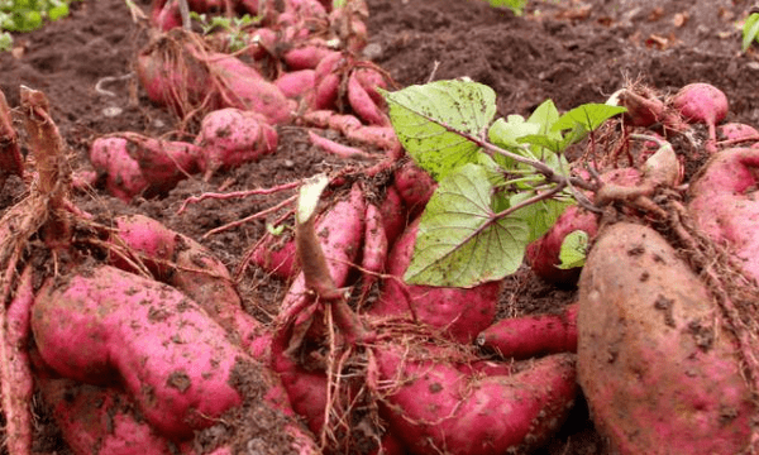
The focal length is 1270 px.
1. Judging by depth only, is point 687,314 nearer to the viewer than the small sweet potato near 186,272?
Yes
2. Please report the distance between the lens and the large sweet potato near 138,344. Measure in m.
0.896 meters
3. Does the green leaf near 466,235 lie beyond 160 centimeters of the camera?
No
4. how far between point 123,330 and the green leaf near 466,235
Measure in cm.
26.0 centimeters
